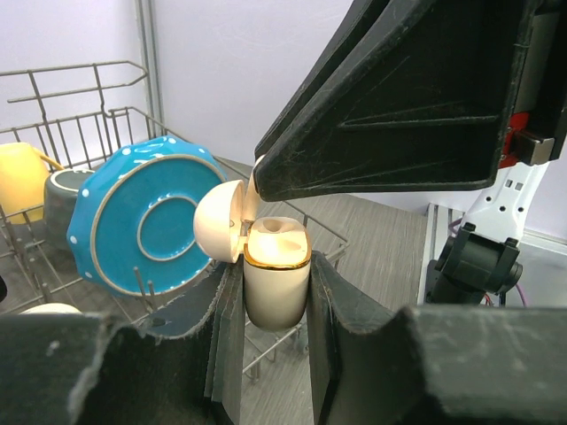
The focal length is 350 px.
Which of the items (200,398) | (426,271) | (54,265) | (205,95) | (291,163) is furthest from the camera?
(205,95)

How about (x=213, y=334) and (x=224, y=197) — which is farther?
(x=224, y=197)

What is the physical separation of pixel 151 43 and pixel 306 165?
2.834 feet

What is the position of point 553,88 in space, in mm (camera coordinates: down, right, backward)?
(-38, 81, -103)

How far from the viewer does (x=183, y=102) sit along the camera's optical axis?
2.891 feet

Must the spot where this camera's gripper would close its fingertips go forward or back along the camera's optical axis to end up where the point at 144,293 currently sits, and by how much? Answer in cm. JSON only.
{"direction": "forward", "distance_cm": 24.1}

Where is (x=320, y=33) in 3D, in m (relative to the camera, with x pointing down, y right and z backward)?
(-0.358, 0.071, -0.681)

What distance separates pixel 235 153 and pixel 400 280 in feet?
1.725

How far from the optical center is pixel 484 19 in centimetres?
9.7

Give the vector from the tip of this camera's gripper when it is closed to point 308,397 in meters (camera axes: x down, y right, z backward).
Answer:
(0.185, 0.030, -0.235)

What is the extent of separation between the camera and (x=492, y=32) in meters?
0.096

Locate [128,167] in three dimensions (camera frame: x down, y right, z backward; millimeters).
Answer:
(-45, -149, -332)

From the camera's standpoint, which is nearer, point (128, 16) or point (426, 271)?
point (426, 271)

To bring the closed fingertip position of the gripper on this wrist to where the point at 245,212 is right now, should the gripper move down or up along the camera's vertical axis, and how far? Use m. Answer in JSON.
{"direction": "up", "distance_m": 0.019}

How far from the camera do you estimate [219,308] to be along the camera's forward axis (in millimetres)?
85

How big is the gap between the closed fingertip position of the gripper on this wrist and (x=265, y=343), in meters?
0.322

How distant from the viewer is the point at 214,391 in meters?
0.070

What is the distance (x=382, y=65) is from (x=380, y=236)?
57.5 cm

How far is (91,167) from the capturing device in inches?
29.34

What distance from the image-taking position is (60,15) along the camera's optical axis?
631mm

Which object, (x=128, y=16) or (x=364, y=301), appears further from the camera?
(x=128, y=16)

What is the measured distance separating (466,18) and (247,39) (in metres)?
0.733

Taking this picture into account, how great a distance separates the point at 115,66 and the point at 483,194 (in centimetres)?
77.4

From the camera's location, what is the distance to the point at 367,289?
1.753 ft

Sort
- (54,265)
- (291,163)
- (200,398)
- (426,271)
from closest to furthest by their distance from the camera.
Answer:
(200,398)
(291,163)
(54,265)
(426,271)

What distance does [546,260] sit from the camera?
64.2 cm

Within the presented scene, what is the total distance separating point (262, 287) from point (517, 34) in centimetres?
9.9
